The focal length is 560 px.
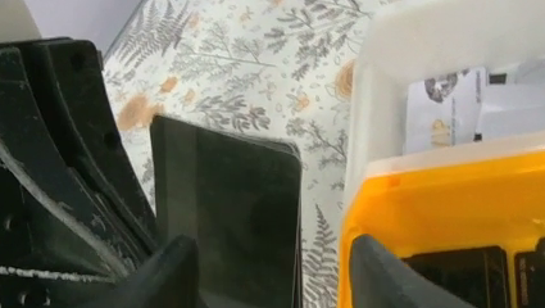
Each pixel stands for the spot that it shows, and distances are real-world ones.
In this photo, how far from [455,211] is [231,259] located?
0.17 metres

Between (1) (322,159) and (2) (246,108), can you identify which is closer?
(1) (322,159)

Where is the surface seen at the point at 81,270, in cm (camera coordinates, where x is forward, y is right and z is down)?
(19.2, -6.7, 4.0)

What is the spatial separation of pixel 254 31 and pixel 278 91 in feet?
0.30

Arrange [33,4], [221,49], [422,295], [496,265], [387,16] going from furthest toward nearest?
[33,4] → [221,49] → [387,16] → [496,265] → [422,295]

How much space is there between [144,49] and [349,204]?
41.9 centimetres

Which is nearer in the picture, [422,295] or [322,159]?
[422,295]

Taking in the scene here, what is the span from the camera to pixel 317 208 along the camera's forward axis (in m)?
0.40

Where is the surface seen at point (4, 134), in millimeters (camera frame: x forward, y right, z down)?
(182, -88, -6)

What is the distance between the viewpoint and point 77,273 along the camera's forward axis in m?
0.19

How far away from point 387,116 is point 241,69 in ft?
0.65

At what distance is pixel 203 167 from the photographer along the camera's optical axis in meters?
0.16

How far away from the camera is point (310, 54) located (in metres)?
0.49

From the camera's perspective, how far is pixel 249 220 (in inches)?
5.96

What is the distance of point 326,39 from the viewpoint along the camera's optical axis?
0.48 metres

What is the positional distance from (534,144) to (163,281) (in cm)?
20.2

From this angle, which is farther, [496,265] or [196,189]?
[496,265]

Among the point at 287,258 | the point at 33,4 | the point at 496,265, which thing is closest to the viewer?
the point at 287,258

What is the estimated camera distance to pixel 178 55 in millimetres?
608

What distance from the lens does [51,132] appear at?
0.668 ft

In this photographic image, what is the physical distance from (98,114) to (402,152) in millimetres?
224

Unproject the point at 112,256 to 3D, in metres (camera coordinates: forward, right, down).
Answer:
(0.181, -0.053, 0.034)

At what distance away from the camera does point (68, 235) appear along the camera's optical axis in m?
0.19
